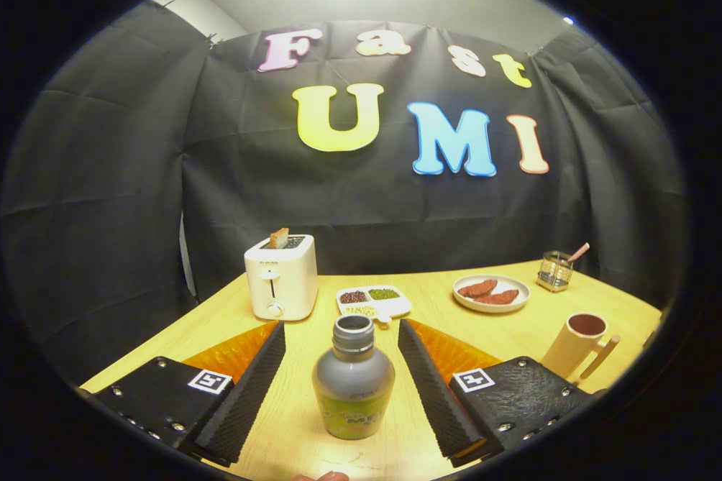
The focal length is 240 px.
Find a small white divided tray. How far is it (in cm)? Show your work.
Position in the image: (373, 302)
Endpoints: (338, 306), (411, 302)
Size in pixels = sqrt((411 - 338)**2 + (306 - 302)**2) = 73 px
Real size ~ 16.3 cm
Distance from the camera = focal length * real size / size in pixels = 240 * 16.3 / 73 = 53.6 cm
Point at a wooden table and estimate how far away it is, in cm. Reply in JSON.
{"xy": [510, 338], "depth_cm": 30.5}
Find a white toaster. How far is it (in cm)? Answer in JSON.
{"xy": [280, 278], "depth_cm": 39.9}
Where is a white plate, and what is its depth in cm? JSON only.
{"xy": [491, 292], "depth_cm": 48.1}
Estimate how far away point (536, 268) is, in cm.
59.2
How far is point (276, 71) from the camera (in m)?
0.698
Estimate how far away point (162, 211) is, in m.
0.650
